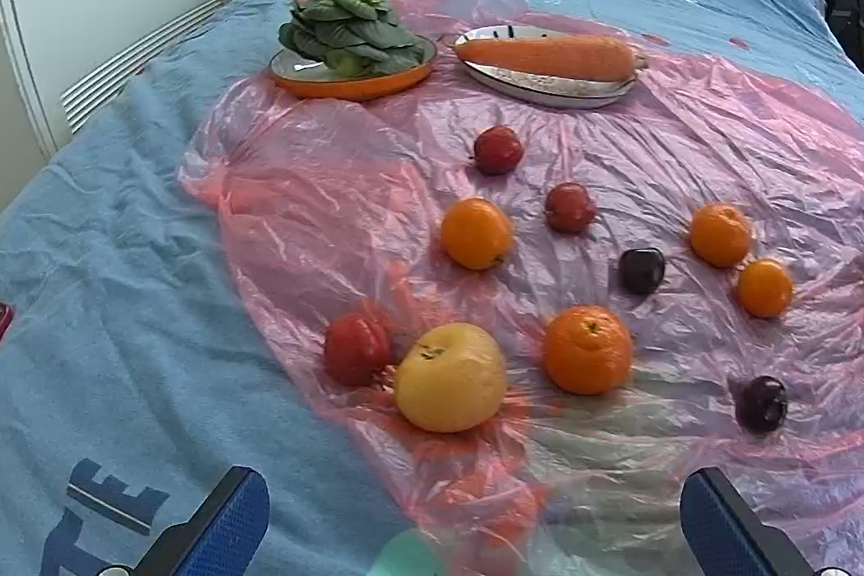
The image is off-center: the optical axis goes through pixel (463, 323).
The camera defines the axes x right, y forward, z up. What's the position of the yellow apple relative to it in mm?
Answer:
-8, 215, -23
